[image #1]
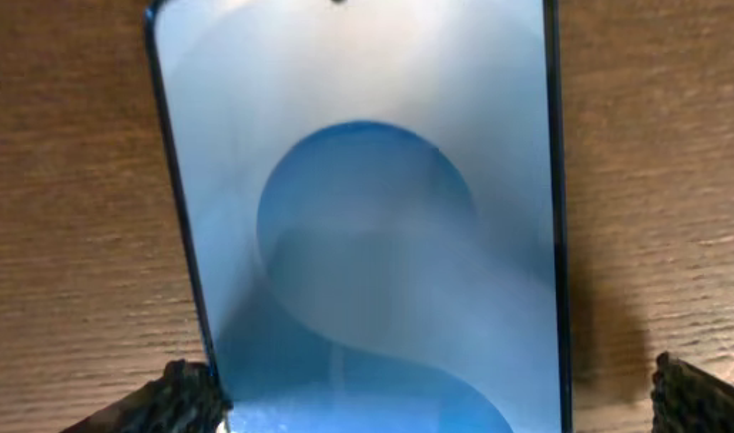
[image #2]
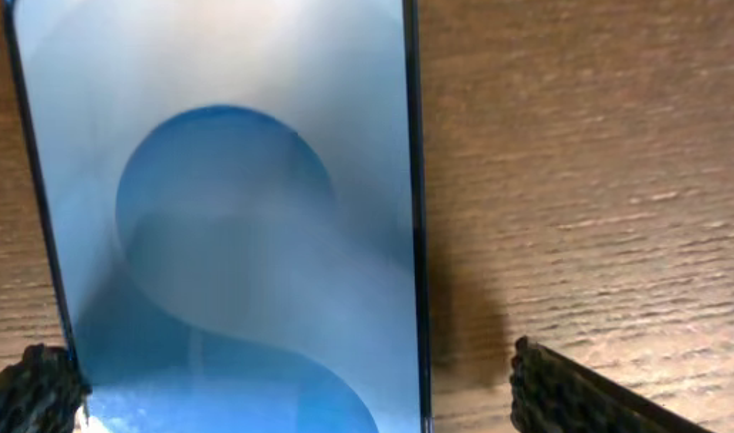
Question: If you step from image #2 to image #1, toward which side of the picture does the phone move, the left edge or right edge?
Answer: Right edge

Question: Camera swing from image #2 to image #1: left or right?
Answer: Left

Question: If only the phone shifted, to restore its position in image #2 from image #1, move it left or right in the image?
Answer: Left

